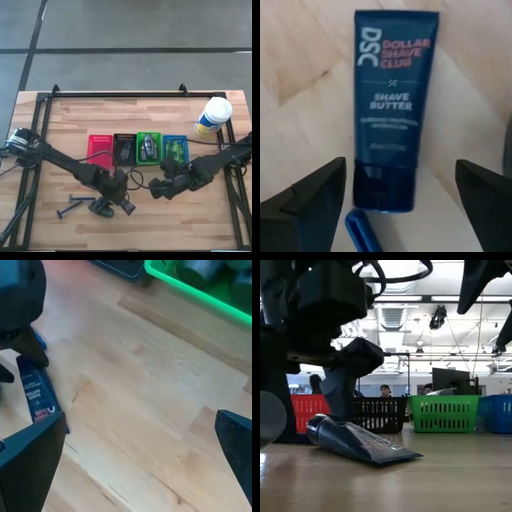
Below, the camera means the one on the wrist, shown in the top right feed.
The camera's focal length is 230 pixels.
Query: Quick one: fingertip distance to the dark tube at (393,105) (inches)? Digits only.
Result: 1.2
